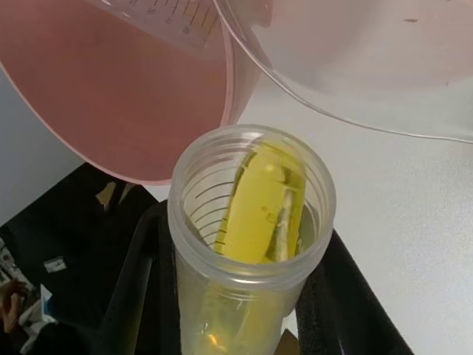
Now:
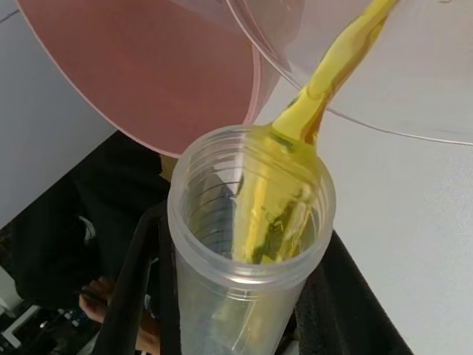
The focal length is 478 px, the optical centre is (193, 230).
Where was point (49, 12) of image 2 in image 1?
[14, 36]
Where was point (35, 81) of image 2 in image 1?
out of view
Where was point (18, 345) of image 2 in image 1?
out of view
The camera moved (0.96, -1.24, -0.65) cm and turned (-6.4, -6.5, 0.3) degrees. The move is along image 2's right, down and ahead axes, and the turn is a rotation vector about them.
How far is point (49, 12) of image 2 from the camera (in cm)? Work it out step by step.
Match in image 1: (14, 36)
Lens distortion: small
Without the rotation = (14, 36) rotated by (6.4, 6.5, -0.3) degrees = (65, -20)
Disparity in y = -20 - 12 = -32 px
Pixels from centre = -20 - 230 = -250 px
Depth = (focal length · move down - pixels from centre · move ahead) / disparity = (478 · (-1.24) - (-250) · (-0.65)) / (-32) = (-592.72 - 162.5) / (-32) = -755.22 / (-32) = 23.6 cm
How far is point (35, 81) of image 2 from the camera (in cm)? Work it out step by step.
Match in image 1: out of view, so can't triangulate
Estimated depth ≈ 49.2 cm
